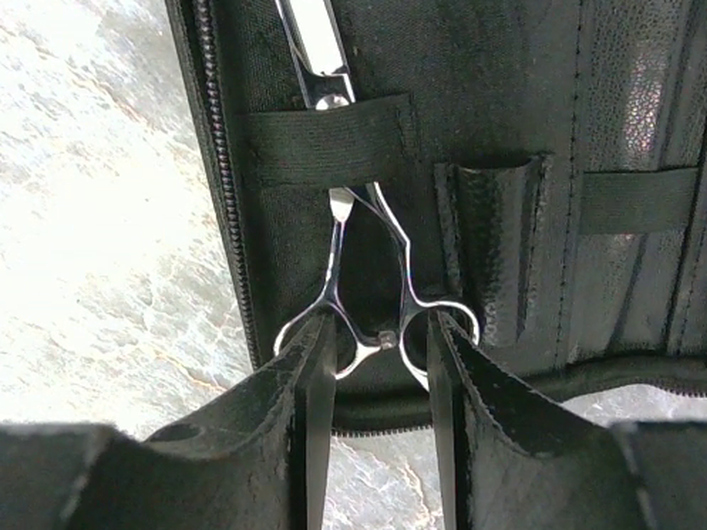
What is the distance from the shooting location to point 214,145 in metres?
0.12

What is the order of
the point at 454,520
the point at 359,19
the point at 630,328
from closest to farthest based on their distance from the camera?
the point at 454,520 < the point at 359,19 < the point at 630,328

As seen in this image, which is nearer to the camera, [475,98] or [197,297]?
[475,98]

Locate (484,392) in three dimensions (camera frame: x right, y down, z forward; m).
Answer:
(0.022, 0.021, 0.091)

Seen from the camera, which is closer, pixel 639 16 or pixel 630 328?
pixel 639 16

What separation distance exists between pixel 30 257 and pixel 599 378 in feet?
0.52

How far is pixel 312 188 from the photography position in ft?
0.42

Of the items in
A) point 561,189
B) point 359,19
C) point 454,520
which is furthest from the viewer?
point 561,189

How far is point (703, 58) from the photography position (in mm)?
127

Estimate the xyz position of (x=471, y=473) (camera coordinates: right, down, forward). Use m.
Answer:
(0.017, 0.029, 0.078)

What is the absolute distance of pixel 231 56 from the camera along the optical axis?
11.8 cm

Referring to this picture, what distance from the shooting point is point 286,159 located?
0.408ft

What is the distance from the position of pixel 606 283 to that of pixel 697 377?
0.139 feet

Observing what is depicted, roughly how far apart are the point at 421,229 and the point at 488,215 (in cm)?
1.8

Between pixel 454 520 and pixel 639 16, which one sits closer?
pixel 454 520

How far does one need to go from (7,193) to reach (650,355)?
0.18m

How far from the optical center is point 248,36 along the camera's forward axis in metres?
0.12

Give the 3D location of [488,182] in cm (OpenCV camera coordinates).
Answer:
(3.2, -2.0, 13.0)

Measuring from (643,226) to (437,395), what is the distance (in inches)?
2.93

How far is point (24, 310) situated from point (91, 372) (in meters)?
0.03

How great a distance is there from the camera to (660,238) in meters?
0.15

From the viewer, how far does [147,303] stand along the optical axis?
0.15 m

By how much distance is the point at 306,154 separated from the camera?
0.12 m
